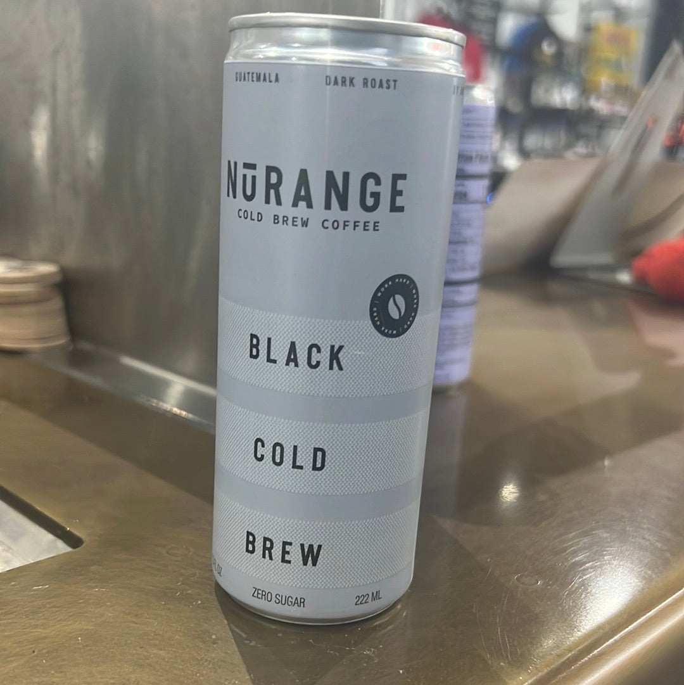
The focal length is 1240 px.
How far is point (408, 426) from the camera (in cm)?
29.1
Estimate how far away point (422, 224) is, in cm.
27.8
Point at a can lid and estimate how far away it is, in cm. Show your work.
Position in the image: (345, 24)
Endpoints: (230, 19), (464, 36)
Span in pixels = √((464 - 230)² + (36 - 19)²) = 235 px
Real span ≈ 5.0 cm
Distance from the camera = focal length × real span / span in pixels = 1240 × 5.0 / 235 = 26.4 cm
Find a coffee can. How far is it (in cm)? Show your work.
Position in the image: (327, 305)
Endpoints: (306, 622), (348, 18)
Span in pixels = √((348 - 306)² + (622 - 18)²) = 605 px
Real span ≈ 13.6 cm
Distance from the camera = focal length × real span / span in pixels = 1240 × 13.6 / 605 = 27.9 cm
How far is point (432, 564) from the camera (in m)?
0.327
